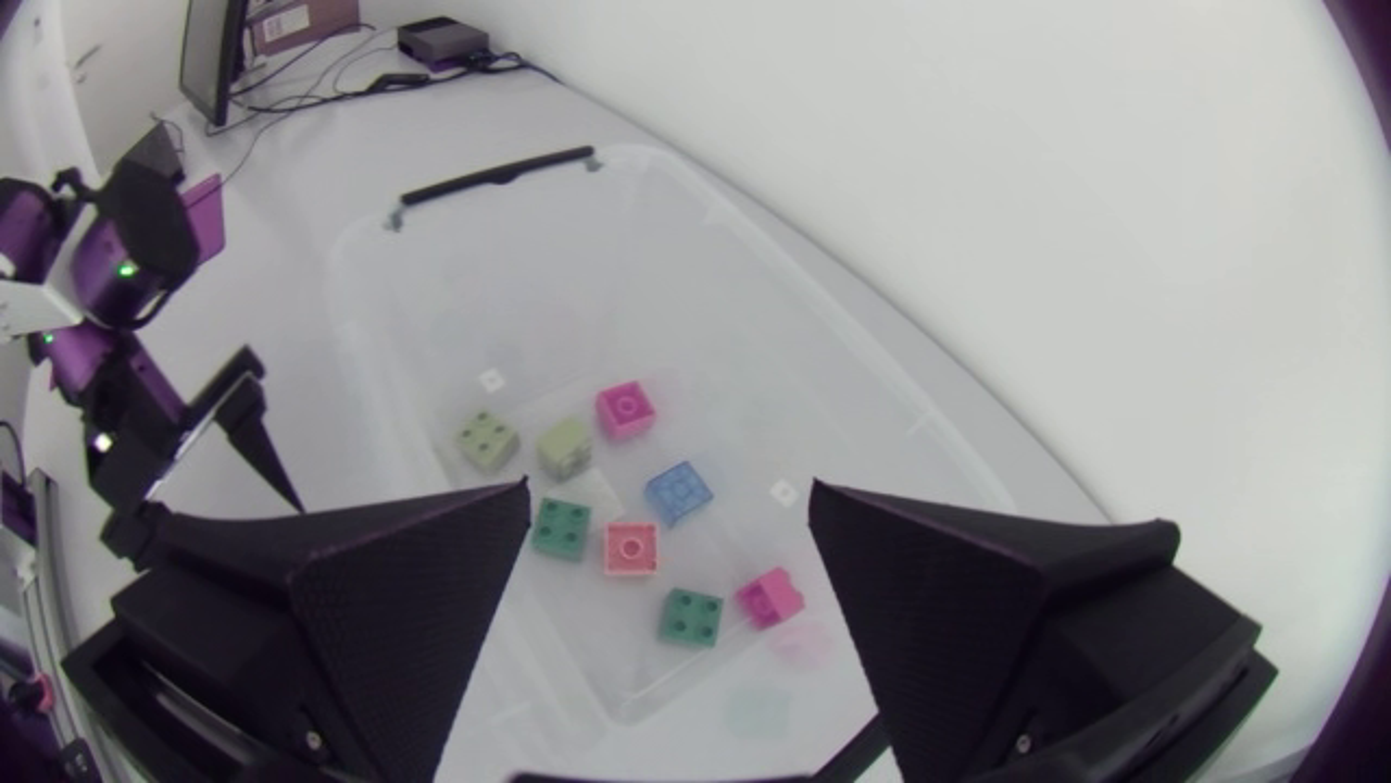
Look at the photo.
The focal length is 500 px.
is the pink brick at x=627, y=407 thinner than 90mm across
Return a boolean.
Answer: True
What is the distance between the camera and the pink brick at x=627, y=407?
Answer: Its depth is about 343mm.
Please compute the straight-line distance between the blue brick at x=677, y=494 and the pink brick at x=627, y=407.
Answer: Around 73mm, point to point.
camera to the coral brick at x=633, y=551 distance pls
Answer: 281mm, roughly.
